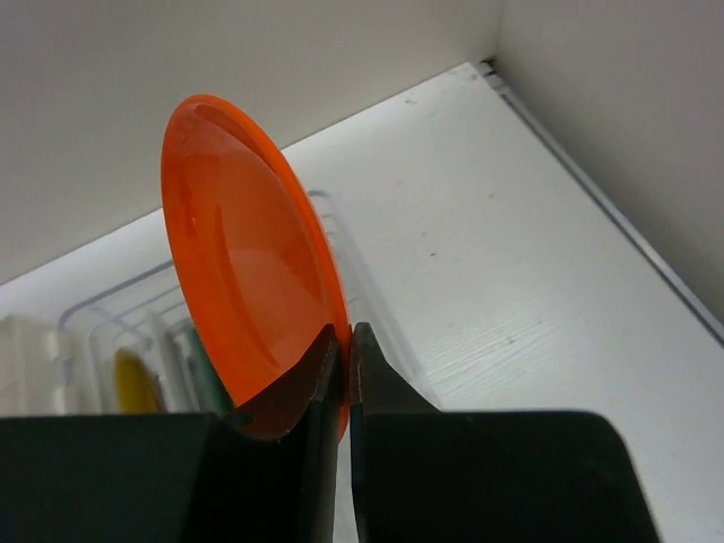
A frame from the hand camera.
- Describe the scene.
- A dark two-fingered gripper holds an orange plate on edge above a white surface. Behind it is a pale wire rack with several items in it, including something yellow and something green. Plain, light-coloured walls or panels rise behind the surface.
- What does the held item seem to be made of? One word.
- Plastic
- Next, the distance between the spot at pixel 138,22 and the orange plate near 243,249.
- Approximately 36.3 centimeters.
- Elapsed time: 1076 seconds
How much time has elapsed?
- 1076 seconds
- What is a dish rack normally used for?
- It holds washed dishes while they drain and dry.
